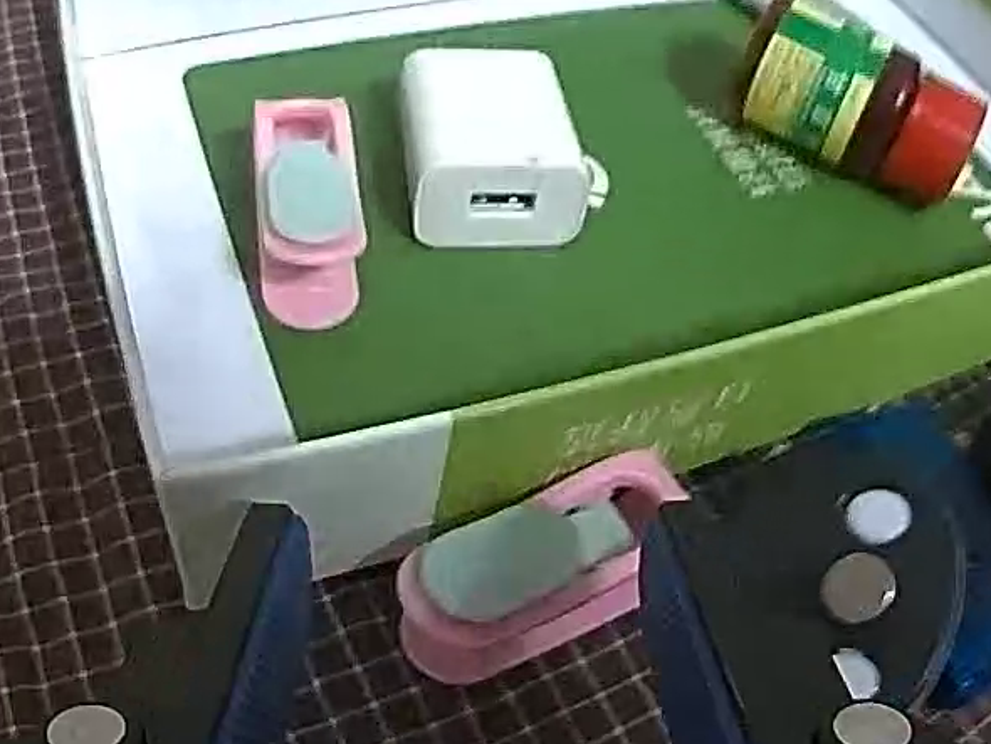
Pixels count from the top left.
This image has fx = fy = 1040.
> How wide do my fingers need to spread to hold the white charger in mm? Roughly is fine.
Approximately 33mm.
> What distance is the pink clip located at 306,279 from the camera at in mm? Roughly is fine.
I'd estimate 185mm.
